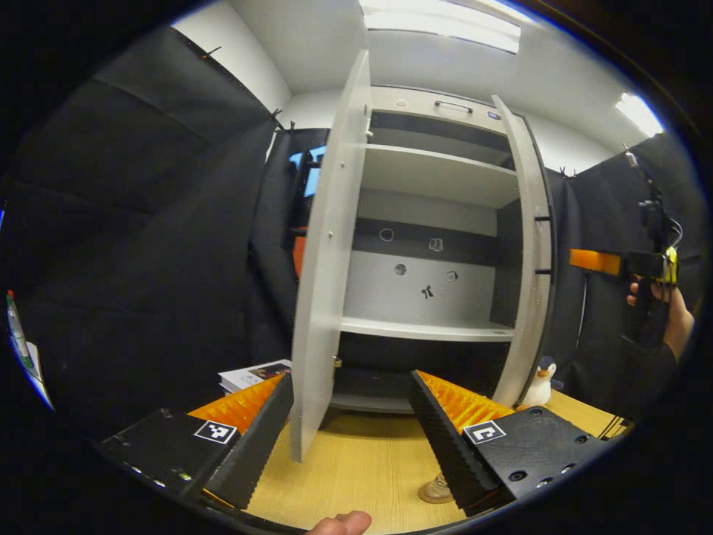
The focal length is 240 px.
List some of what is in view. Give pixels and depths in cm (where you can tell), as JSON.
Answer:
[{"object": "table", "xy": [362, 467]}, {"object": "white cabinet", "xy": [428, 224], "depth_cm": 71.3}, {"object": "round coaster", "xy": [430, 497]}, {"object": "toy penguin", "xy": [539, 383]}]

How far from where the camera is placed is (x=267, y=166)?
989mm

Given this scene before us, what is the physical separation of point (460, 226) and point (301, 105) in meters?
1.671

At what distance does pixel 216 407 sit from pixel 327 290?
0.189 metres

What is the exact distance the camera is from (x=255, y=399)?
4.18 inches

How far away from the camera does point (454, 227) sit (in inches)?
27.79

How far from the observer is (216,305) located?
751mm

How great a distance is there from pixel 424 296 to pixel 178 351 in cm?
82.3

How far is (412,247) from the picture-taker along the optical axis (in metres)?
0.712

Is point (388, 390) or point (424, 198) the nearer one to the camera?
point (388, 390)

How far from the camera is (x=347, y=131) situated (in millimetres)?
247

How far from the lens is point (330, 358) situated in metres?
0.355

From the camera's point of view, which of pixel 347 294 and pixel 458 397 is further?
pixel 347 294

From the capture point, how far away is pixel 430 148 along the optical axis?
64.2cm

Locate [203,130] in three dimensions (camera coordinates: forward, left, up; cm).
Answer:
(56.3, 53.0, 54.6)

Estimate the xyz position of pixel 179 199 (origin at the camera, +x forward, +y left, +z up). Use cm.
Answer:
(55.9, 54.8, 24.3)

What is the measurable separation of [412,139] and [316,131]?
0.695 m

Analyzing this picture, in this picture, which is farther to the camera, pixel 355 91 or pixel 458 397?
pixel 355 91
